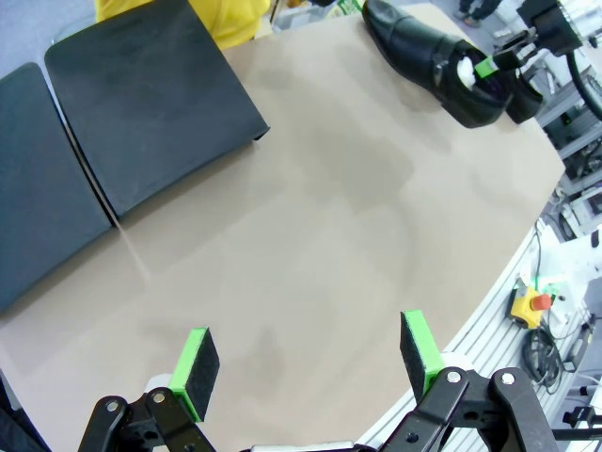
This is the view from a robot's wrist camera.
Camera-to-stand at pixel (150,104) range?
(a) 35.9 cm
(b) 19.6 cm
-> a
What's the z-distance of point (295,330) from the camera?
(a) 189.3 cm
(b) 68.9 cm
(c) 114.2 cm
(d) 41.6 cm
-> d
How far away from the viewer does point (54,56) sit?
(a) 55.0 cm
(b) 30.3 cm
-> b
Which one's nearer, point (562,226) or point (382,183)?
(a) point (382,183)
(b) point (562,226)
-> a
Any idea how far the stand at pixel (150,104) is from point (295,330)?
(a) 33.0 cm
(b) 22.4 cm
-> a
